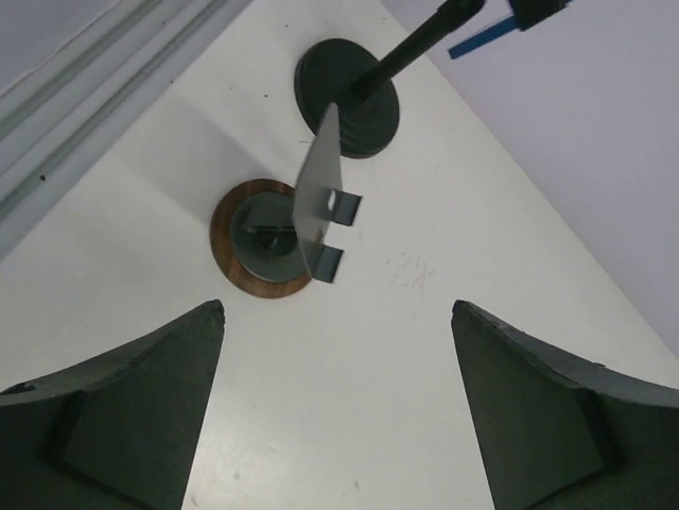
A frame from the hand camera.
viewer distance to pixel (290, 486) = 0.30 metres
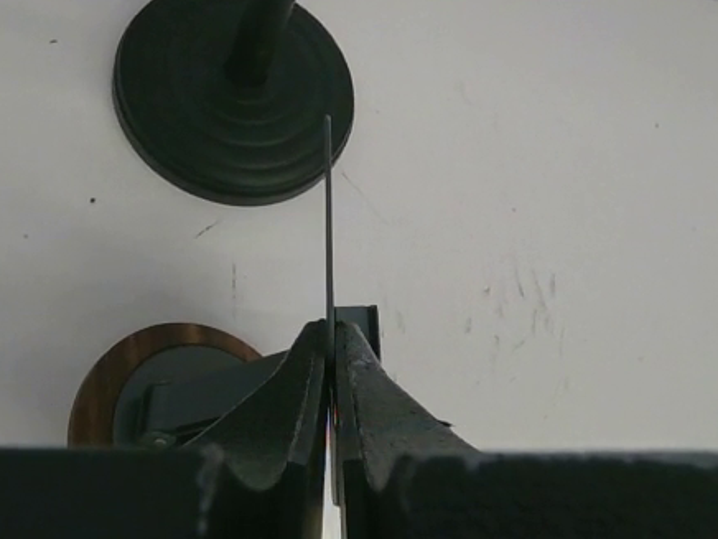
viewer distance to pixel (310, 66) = 0.31 metres
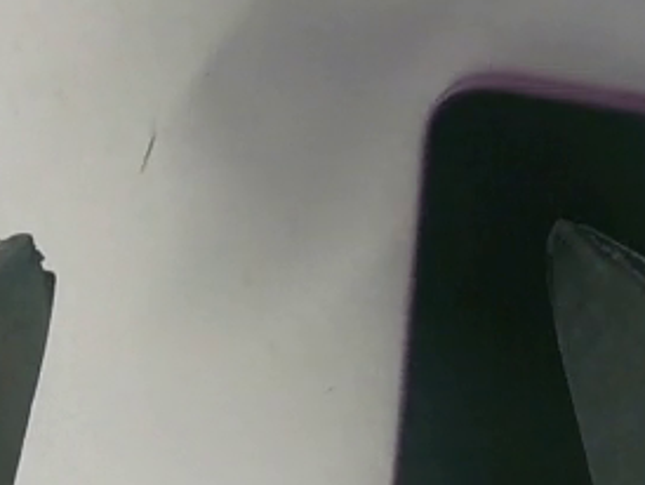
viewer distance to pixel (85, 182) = 0.22 metres
